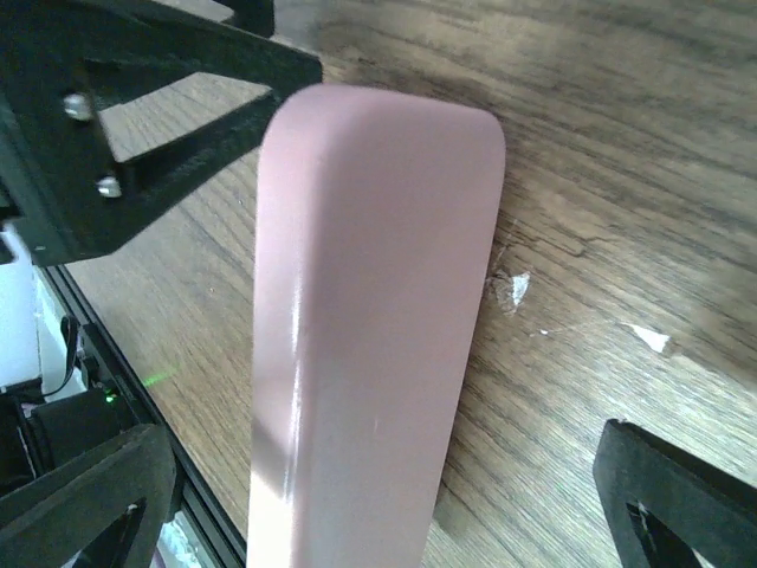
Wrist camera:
Q: how far should the hand go to the side and up or down to be in front of the pink case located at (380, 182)
Measure in cm. Just the number. Use signs: + is right and down.
A: (0, -5)
Q: Find the distance between the pink case and the camera. Measure in cm. Just the number.
A: 9
